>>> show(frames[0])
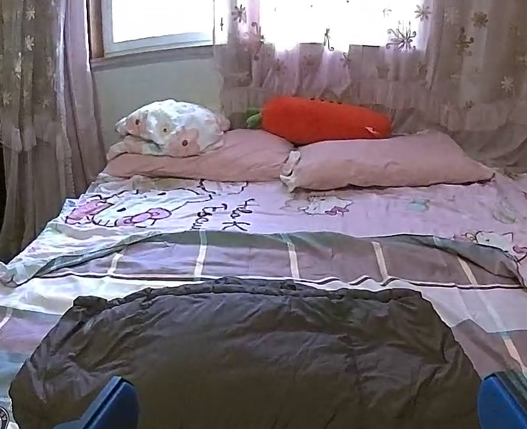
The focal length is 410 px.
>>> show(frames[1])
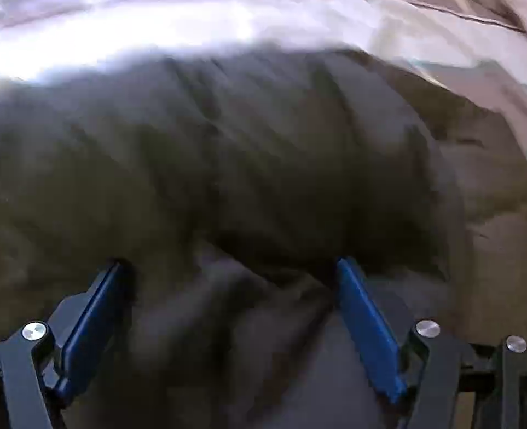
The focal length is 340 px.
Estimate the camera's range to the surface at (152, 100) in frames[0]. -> 1.73 m
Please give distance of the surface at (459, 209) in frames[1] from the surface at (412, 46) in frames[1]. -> 0.32 m
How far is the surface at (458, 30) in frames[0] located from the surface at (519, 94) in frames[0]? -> 0.38 m
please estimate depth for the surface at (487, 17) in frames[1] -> 0.44 m
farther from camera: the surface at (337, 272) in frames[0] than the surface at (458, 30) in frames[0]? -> no
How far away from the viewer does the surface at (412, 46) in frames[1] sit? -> 0.38 m
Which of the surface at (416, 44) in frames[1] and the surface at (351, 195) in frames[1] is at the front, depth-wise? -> the surface at (351, 195) in frames[1]
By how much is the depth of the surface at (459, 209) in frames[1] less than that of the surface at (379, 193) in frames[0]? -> 1.09 m
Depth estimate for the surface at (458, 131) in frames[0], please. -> 1.53 m
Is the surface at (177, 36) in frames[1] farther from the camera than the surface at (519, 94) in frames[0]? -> no
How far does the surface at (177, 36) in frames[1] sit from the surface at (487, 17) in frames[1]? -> 0.55 m
